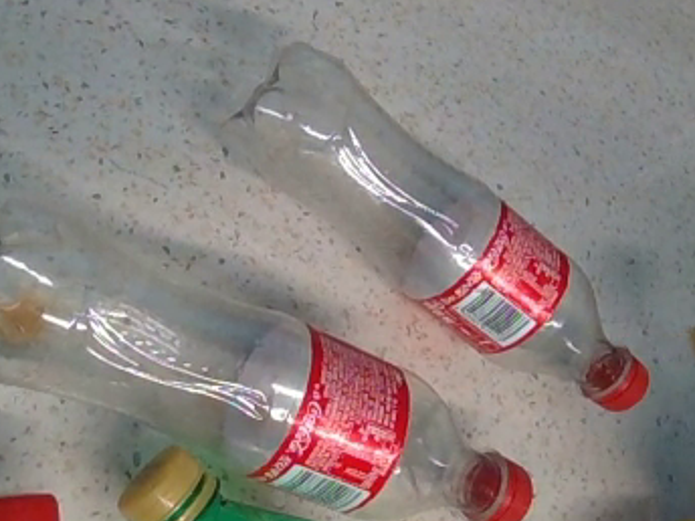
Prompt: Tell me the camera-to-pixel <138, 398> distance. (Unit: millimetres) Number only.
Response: 267

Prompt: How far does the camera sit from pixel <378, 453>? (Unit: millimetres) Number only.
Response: 284

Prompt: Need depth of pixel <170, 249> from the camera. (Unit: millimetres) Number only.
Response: 326

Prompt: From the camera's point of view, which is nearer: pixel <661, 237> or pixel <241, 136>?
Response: pixel <241, 136>

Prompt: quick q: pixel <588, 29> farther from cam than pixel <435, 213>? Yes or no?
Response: yes

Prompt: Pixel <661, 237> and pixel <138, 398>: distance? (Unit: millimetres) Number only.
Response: 379

